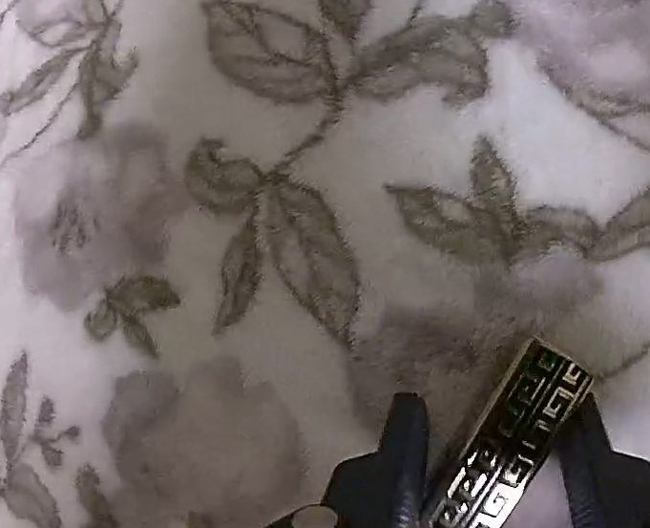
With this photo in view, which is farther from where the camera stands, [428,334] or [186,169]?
[186,169]

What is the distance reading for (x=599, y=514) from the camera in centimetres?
7.4

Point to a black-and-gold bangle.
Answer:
(490, 491)

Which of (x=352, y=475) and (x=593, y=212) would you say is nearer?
(x=352, y=475)

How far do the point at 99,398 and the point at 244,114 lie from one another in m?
0.093

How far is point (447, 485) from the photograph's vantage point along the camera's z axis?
0.115m

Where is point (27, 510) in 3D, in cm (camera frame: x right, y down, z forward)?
(-11.0, 8.2, 17.4)

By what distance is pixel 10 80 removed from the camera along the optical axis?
0.690 ft

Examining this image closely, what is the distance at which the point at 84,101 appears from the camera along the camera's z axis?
18.8cm

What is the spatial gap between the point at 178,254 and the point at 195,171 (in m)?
0.023

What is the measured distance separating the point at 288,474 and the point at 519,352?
6.4 cm

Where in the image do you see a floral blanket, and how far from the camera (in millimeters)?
(261, 63), 161 millimeters

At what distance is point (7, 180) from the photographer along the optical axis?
7.81 inches

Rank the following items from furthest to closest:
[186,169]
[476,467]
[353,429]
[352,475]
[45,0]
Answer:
[45,0] > [186,169] > [353,429] > [476,467] > [352,475]

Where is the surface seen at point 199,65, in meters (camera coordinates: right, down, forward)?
(-0.041, -0.059, 0.170)

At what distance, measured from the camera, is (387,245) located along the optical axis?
0.453ft

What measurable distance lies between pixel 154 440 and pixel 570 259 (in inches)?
4.73

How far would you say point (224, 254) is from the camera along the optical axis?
15.5cm

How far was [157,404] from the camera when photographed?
157 mm
